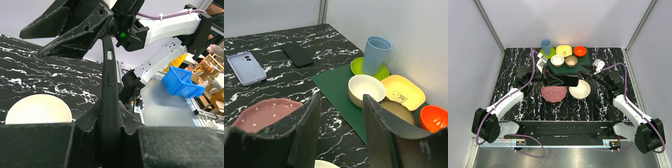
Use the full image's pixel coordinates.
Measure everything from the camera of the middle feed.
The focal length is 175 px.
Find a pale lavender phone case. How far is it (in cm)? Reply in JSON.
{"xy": [246, 68], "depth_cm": 56.3}
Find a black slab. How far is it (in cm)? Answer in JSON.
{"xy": [298, 55], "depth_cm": 67.0}
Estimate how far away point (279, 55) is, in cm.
65.4
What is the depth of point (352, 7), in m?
0.763
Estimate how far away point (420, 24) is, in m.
0.551
